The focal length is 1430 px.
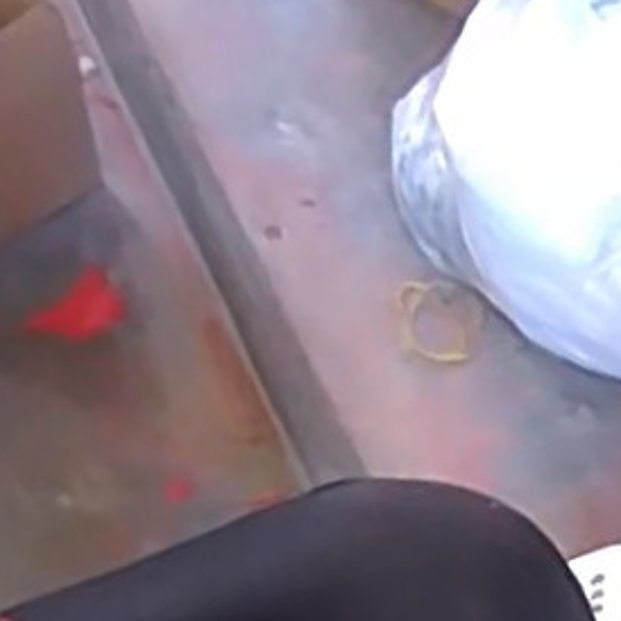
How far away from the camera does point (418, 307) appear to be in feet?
2.62

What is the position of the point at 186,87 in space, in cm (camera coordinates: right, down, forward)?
(-7.8, -14.2, 91.9)

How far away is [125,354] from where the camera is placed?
1.04 meters

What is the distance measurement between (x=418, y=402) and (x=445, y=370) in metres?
0.03

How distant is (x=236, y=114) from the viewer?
0.91 meters

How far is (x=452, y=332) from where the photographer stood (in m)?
0.78

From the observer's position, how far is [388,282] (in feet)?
2.66

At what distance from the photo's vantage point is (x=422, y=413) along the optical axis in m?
0.75

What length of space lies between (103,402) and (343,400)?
0.959 ft

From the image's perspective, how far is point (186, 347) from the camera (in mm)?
1031

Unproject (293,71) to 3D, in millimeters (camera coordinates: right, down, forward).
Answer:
(-10, -151, 908)

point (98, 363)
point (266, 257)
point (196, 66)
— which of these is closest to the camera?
point (266, 257)

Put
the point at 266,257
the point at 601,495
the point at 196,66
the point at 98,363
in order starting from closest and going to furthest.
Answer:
the point at 601,495
the point at 266,257
the point at 196,66
the point at 98,363

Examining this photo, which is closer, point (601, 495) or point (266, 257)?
point (601, 495)

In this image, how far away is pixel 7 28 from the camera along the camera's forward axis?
0.97 m

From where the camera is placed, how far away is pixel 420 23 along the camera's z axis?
2.999 ft

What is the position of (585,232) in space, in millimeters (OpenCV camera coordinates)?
(130, -37, 669)

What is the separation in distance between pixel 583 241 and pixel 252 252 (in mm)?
236

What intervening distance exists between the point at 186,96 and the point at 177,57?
0.151 ft

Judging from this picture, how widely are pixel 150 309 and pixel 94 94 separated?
0.766ft

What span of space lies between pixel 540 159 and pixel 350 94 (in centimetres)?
23.1

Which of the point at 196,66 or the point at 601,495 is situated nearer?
the point at 601,495
